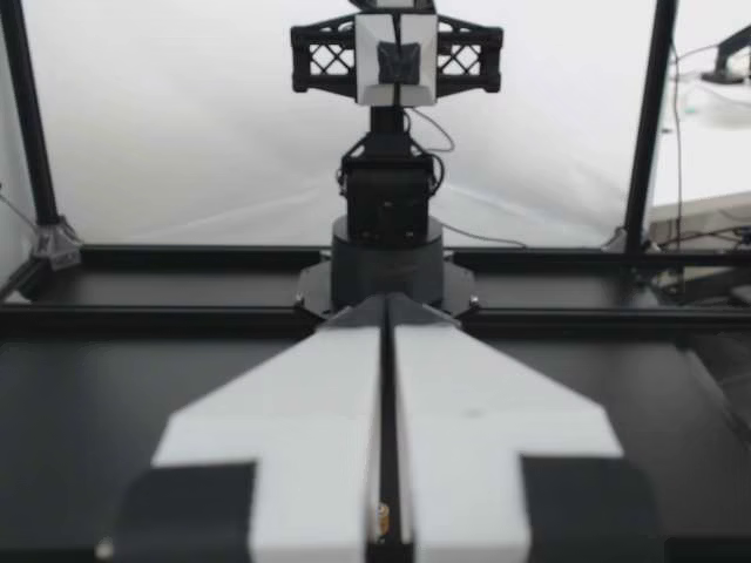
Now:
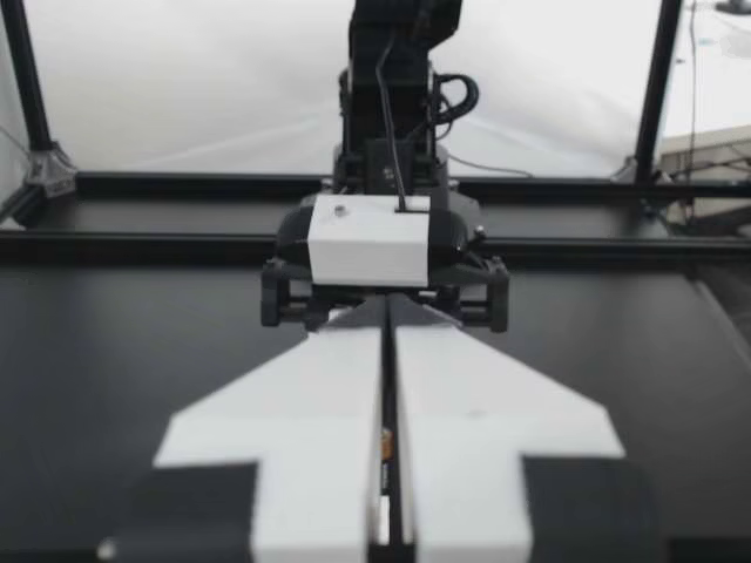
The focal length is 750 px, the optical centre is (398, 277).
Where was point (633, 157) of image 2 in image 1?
[622, 228]
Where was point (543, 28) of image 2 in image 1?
[533, 106]
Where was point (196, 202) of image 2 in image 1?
[198, 274]
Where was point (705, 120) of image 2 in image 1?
[689, 190]
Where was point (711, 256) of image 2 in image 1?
[701, 325]
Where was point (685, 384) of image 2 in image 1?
[677, 455]
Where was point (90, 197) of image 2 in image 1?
[96, 270]
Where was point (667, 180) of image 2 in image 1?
[656, 249]
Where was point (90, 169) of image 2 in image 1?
[95, 242]
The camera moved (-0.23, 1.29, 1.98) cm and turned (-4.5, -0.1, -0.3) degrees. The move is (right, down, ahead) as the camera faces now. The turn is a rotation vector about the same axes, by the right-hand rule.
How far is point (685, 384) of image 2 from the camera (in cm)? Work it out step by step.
Match in image 1: (677, 455)
Lens distortion: small
Without the rotation = (677, 455) rotated by (4.5, 0.1, 0.3) degrees = (673, 395)
Disparity in x = 673 - 685 = -12 px
Pixels from centre = 673 - 398 = 275 px
Depth = (focal length * move right - pixels from centre * move ahead) / disparity = (750 * (-0.23) - 275 * 1.98) / (-12) = (-172.5 - 544.5) / (-12) = -717 / (-12) = 59.8 cm
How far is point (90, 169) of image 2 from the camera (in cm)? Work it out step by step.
Match in image 1: (95, 242)
Lens distortion: small
Without the rotation = (95, 242) rotated by (4.5, 0.1, 0.3) degrees = (95, 181)
Disparity in y = 181 - 169 = 12 px
Pixels from centre = 181 - 277 = -96 px
Depth = (focal length * move down - pixels from centre * move ahead) / disparity = (750 * 1.29 - (-96) * 1.98) / 12 = (967.5 - (-190.08)) / 12 = 1157.58 / 12 = 96.5 cm
